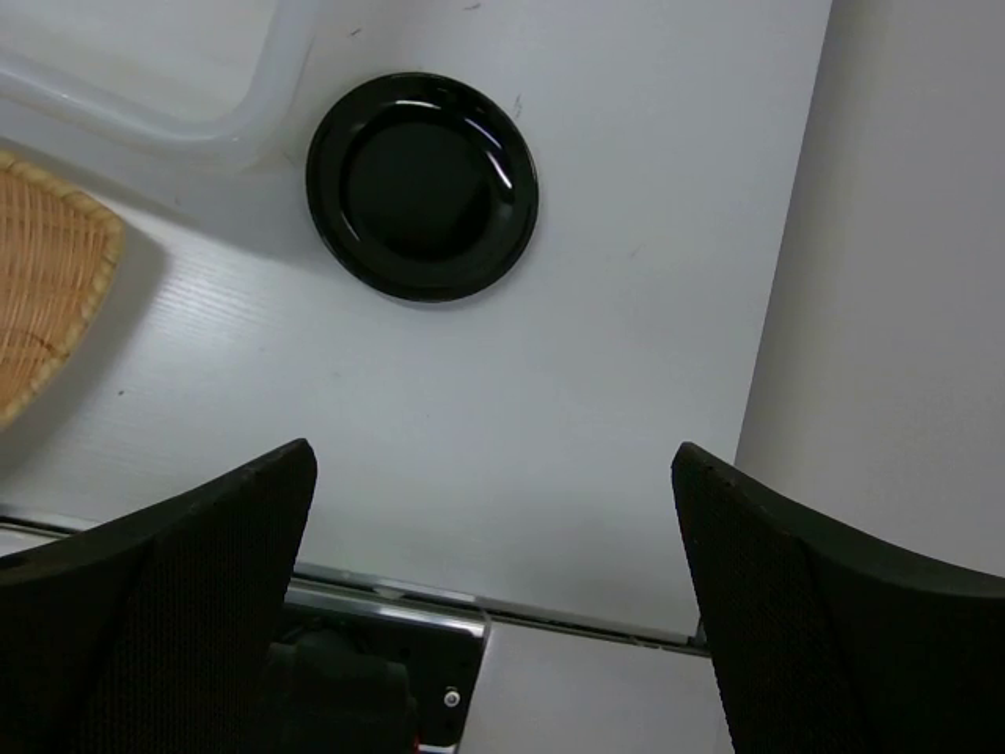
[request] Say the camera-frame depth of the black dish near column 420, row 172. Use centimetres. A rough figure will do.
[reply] 40
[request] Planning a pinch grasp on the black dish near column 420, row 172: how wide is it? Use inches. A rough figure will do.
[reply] 6
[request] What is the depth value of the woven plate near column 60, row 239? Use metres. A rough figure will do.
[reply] 0.33
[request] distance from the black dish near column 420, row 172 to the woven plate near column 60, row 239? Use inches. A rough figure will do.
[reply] 8
